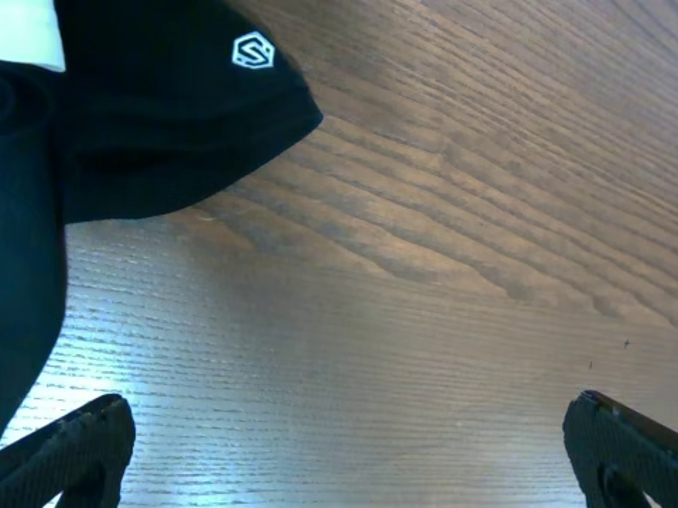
Okay, the spot at pixel <281, 453> versus the spot at pixel <140, 116>: which one's closer to the camera? Use a full sentence.
Of the spot at pixel <281, 453> and the spot at pixel <140, 116>, the lower depth value goes to the spot at pixel <140, 116>.
How do the spot at pixel <353, 141> and the spot at pixel <448, 304> compare, which is closer to the camera? Use a full sentence.
Depth-wise, of the spot at pixel <353, 141> and the spot at pixel <448, 304>, the nearer is the spot at pixel <353, 141>.
Find the depth of the spot at pixel <163, 476>. In metres, please. No need to be exact. Use a full sentence.
From the lens, the spot at pixel <163, 476> is about 0.21m away.
